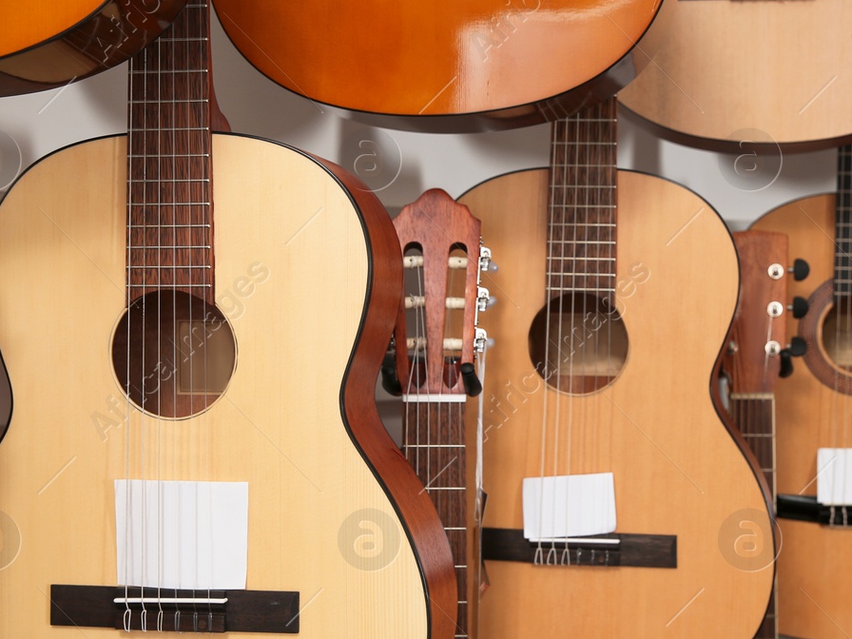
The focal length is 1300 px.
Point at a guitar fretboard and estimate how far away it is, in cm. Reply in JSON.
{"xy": [169, 158], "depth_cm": 92.1}
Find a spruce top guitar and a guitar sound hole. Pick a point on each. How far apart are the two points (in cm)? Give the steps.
Spruce top guitar: pixel (192, 474), depth ≈ 90.6 cm
Guitar sound hole: pixel (172, 353), depth ≈ 95.9 cm
Difference across the image ≈ 8.8 cm
Depth difference = 95.9 − 90.6 = 5.3 cm
Straight-line distance = √(difference across the image² + depth difference²) = √(8.8² + 5.3²) = 10.3 cm
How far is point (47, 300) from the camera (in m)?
0.922
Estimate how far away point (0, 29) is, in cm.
82.0
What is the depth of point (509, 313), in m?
1.130
